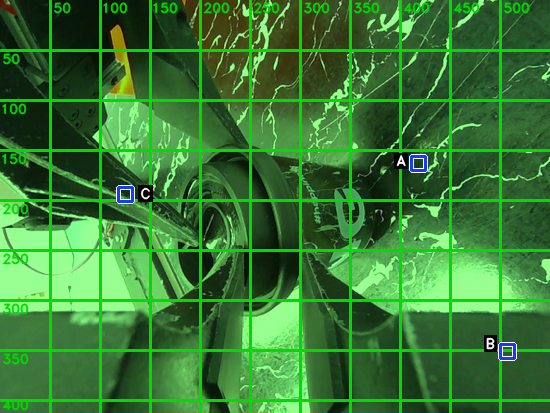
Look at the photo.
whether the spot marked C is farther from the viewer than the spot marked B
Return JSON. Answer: {"estimate": true}
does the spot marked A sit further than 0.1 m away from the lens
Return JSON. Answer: {"estimate": true}
